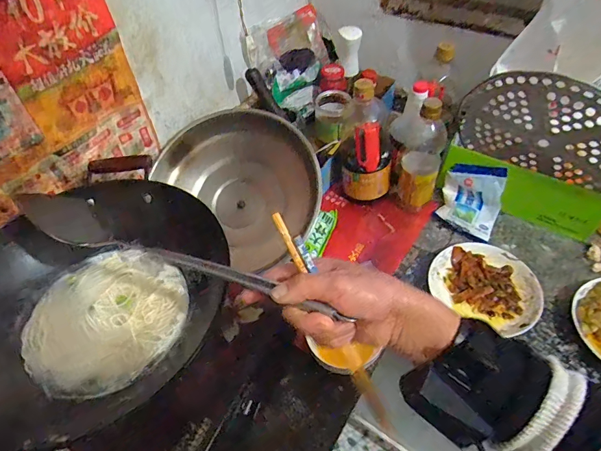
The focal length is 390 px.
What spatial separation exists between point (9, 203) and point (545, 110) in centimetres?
85.8

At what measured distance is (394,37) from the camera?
100.1cm

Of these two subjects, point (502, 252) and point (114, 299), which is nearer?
point (114, 299)

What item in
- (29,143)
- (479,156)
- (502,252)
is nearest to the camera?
(29,143)

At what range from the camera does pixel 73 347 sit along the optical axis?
52.1cm

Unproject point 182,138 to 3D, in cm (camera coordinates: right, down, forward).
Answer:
(-23.9, -17.4, 79.1)

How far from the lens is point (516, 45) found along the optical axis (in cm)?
76.6

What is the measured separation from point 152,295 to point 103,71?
1.176 feet

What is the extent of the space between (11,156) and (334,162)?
1.814 ft

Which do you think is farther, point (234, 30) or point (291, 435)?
point (234, 30)

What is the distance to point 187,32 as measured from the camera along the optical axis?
0.731 metres

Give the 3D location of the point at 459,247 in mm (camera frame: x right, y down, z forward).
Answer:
(304, 43, 749)

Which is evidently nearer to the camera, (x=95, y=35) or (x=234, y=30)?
(x=95, y=35)

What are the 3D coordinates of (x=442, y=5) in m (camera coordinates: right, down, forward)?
(0.314, -0.485, 0.867)

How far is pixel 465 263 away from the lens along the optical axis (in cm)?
72.7

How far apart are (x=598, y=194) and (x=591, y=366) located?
315 mm

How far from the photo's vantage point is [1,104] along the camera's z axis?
515 millimetres

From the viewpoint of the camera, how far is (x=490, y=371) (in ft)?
1.035

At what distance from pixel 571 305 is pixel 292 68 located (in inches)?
29.44

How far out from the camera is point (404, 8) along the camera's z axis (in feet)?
3.048

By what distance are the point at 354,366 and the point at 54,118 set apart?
21.58 inches

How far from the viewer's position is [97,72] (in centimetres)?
60.7

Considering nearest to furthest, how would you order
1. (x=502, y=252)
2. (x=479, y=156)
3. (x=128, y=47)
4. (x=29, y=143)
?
1. (x=29, y=143)
2. (x=128, y=47)
3. (x=502, y=252)
4. (x=479, y=156)
